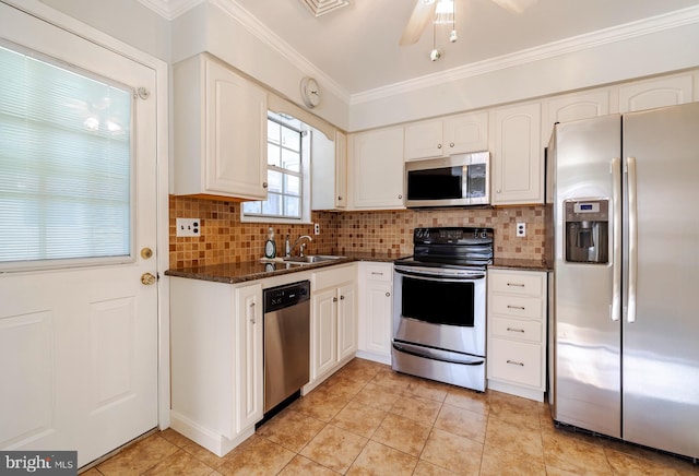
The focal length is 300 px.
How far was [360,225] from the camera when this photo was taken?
3.38 metres

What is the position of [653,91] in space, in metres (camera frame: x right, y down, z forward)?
(1.97, -0.95, 1.96)

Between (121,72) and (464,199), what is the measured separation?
7.80 feet

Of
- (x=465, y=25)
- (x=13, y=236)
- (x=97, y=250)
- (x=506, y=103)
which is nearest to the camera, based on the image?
(x=13, y=236)

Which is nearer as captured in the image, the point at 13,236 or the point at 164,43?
the point at 13,236

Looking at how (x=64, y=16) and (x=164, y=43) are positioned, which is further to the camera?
(x=164, y=43)

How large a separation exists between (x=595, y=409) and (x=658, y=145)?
4.70 feet

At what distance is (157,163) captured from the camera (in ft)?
5.70

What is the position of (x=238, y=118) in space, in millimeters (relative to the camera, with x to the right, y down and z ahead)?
(-693, -748, 1895)

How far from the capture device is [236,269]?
6.10ft

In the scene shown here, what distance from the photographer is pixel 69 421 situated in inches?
55.7

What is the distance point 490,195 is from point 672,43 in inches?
53.0

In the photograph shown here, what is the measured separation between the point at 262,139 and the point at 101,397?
171cm

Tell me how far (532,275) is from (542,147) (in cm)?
97

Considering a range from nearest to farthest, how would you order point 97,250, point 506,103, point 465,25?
point 97,250 < point 465,25 < point 506,103

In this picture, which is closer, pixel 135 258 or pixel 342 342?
pixel 135 258

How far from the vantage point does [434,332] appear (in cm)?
236

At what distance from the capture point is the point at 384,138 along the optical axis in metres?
2.91

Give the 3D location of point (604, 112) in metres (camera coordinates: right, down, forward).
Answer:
(1.75, -0.86, 2.08)

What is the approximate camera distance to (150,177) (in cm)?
170

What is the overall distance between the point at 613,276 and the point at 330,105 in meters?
2.39

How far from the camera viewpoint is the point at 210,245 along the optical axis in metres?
2.05

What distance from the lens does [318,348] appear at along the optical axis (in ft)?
7.16
